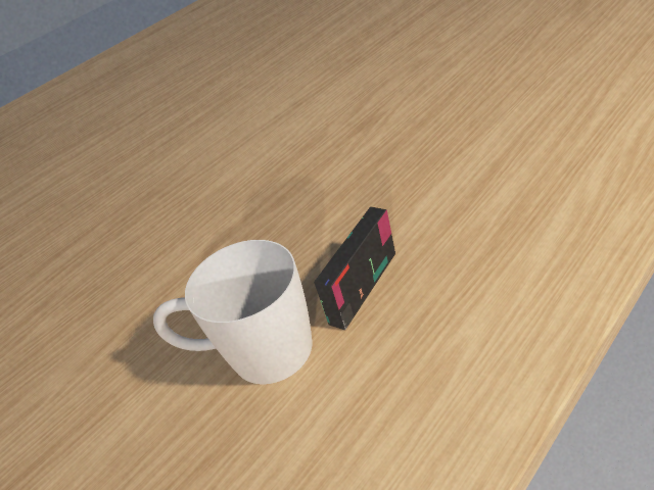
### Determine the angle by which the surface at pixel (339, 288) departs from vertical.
about 0°

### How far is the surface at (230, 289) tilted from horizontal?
about 85°

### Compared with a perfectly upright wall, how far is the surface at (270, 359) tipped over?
about 7°

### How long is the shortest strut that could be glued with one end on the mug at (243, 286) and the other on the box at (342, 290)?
about 10 mm

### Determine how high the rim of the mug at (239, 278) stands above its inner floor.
about 83 mm

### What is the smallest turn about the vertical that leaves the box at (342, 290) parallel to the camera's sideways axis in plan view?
about 59°

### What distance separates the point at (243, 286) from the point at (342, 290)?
about 86 mm

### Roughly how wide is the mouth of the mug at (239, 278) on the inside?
about 83 mm

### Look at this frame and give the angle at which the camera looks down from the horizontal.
about 40°

